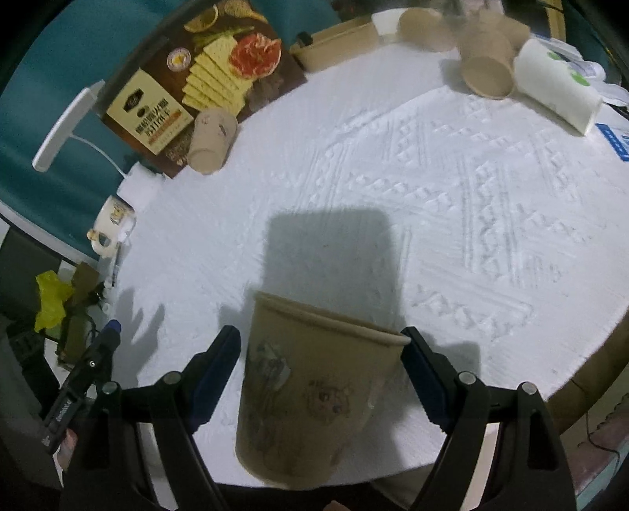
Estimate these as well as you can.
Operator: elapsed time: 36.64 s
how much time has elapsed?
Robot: 36.64 s
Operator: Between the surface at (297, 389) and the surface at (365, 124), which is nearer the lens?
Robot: The surface at (297, 389)
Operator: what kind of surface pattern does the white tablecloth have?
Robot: raised, embossed geometric pattern
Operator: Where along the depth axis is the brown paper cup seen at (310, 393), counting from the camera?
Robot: 0.082 m
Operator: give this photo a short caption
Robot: gripper reaching around a paper cup
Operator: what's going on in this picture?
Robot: a black two-fingered gripper is positioned around a tan paper cup on a table with a white textured cloth, with more cups and a brown food box toward the back.
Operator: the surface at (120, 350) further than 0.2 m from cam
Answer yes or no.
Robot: Yes
